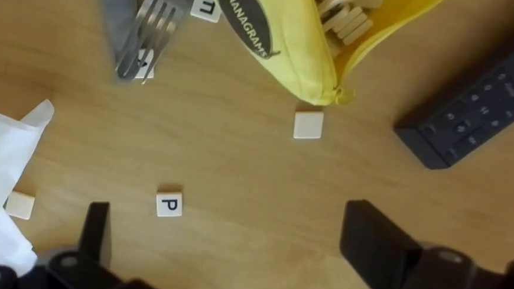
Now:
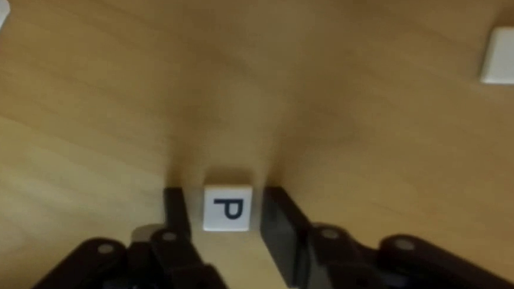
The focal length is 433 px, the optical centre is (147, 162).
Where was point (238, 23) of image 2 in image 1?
[169, 112]
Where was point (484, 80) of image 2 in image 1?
[294, 137]
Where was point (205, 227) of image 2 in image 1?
[158, 215]
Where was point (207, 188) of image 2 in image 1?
[157, 194]
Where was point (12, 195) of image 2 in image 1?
[55, 200]
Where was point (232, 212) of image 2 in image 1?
[172, 206]
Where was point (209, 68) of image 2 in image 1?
[155, 134]
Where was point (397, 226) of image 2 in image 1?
[261, 211]
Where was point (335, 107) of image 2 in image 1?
[221, 151]
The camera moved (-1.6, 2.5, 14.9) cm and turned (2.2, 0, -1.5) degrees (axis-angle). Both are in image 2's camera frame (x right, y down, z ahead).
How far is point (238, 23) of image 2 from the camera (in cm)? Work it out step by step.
Match in image 1: (169, 112)
Lens distortion: small
With the camera's turn undone = (169, 112) rotated by (-2.2, 0, 1.5) degrees = (170, 129)
Parallax in y = 129 − 23 = 106 px
Pixels from centre = 129 − 162 = -33 px
Depth = (focal length × move down − pixels from centre × move ahead) / parallax = (433 × 2.5 − (-33) × 14.9) / 106 = (1082.5 − (-491.7)) / 106 = 1574.2 / 106 = 14.9 cm
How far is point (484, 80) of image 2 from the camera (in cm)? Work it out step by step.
Match in image 1: (294, 137)
Lens distortion: small
With the camera's turn undone = (294, 137) rotated by (-2.2, 0, 1.5) degrees = (294, 157)
Parallax in x = 294 − 484 = -190 px
Pixels from centre = 294 − 147 = 147 px
Depth = (focal length × move right − pixels from centre × move ahead) / parallax = (433 × (-1.6) − 147 × 14.9) / (-190) = (-692.8 − 2190.3) / (-190) = -2883.1 / (-190) = 15.2 cm
